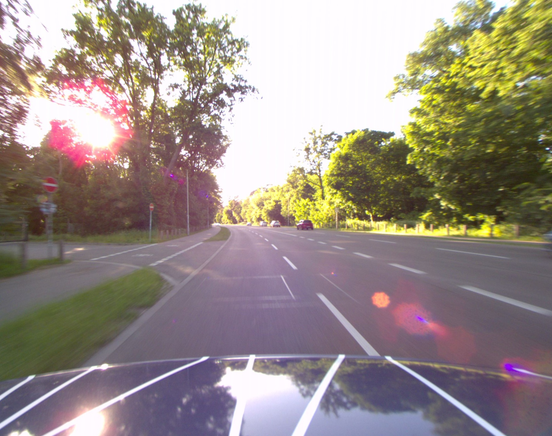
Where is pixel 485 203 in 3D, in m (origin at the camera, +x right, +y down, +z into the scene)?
(15.98, -1.07, 21.98)

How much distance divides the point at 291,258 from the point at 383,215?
3150cm

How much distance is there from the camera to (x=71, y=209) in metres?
25.6

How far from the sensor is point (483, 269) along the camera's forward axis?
26.6 feet

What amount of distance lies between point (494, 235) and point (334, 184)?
56.4ft

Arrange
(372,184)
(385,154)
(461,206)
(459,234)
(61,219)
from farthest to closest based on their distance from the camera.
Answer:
(385,154) > (372,184) > (61,219) > (461,206) > (459,234)

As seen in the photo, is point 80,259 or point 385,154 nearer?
point 80,259

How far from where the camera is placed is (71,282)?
6868mm

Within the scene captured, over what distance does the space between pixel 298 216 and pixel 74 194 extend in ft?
154

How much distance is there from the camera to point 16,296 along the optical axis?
5594 millimetres

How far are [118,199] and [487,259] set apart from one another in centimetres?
2756

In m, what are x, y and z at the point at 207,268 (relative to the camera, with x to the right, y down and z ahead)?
(-2.59, 1.86, 9.50)

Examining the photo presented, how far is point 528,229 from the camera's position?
17121 mm

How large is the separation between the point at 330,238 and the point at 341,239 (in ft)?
3.82

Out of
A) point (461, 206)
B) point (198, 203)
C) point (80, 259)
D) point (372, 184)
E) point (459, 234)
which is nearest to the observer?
point (80, 259)

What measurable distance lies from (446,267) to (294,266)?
4654 millimetres

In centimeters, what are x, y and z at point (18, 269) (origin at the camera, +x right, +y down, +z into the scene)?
(-801, 158, 745)

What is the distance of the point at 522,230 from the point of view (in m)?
17.4

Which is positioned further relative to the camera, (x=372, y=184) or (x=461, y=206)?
(x=372, y=184)

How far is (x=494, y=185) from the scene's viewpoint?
22.0 m

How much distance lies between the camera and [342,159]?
33706mm

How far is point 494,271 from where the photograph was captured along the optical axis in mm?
7840

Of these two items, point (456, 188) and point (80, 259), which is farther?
point (456, 188)
